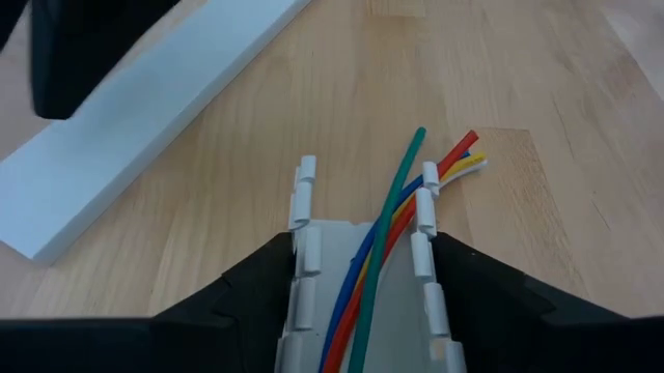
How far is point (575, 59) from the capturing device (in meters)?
0.20

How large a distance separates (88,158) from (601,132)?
0.25 meters

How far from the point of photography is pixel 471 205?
0.15 meters

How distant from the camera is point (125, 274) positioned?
0.13 metres

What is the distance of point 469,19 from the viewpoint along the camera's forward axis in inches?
8.74

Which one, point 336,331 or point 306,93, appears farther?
point 306,93

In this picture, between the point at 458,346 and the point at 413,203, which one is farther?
the point at 413,203

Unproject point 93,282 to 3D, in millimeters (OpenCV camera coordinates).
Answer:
(-92, 36, 127)

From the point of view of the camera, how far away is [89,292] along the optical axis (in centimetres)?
12.5

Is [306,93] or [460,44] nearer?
[306,93]

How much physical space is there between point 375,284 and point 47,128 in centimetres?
16.3

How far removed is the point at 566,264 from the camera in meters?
0.14

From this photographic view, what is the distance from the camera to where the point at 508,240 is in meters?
0.14

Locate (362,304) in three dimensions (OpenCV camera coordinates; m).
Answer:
(0.010, 0.040, 0.116)

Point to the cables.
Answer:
(404, 195)

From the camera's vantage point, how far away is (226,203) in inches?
5.75

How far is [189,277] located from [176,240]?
1.7 cm

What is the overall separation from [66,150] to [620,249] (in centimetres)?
24.5
